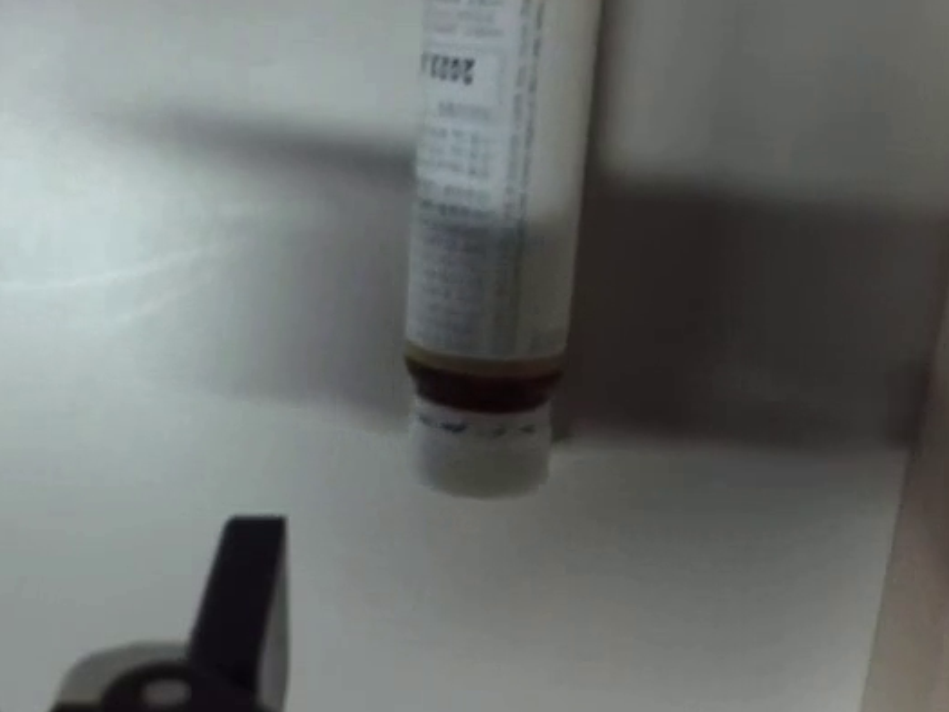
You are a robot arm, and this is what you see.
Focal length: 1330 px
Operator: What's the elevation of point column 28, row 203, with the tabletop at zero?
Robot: ~0 mm
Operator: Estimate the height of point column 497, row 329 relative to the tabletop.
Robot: ~23 mm
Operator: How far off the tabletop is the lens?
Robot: ~202 mm
